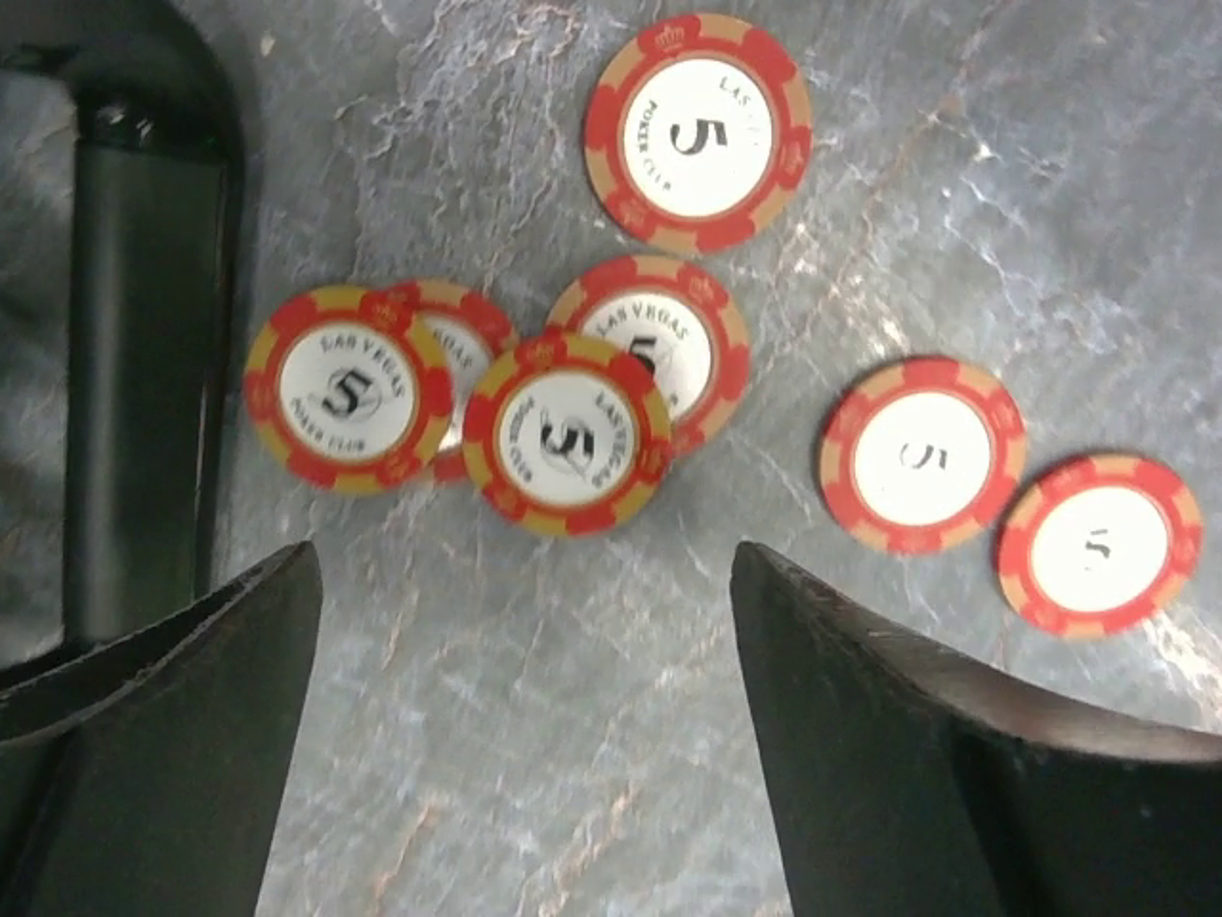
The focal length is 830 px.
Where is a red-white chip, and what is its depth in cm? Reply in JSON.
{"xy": [1098, 549], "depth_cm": 16.5}
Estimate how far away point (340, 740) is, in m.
0.187
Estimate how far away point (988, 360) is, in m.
0.157
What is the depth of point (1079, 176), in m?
0.147
